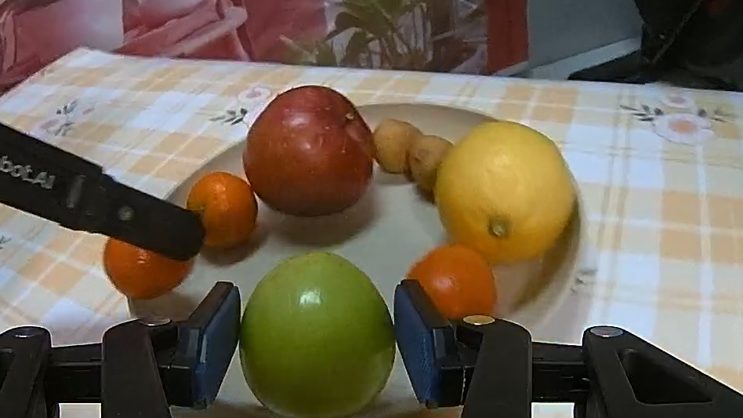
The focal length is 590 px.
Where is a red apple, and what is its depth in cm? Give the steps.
Pixel: (311, 145)
Opposite edges: (308, 85), (308, 216)
Size in pixels = 216 - 85 = 131 px
Physical size ≈ 6.1 cm
Depth = focal length * physical size / size in pixels = 590 * 6.1 / 131 = 27.5 cm
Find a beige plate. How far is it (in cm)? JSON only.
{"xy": [389, 227], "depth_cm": 27.1}
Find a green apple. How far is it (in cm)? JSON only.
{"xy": [315, 329], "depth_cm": 13.1}
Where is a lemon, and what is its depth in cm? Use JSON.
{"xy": [502, 184], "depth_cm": 20.5}
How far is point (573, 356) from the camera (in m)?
0.09
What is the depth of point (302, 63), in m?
0.84
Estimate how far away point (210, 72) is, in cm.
49.6
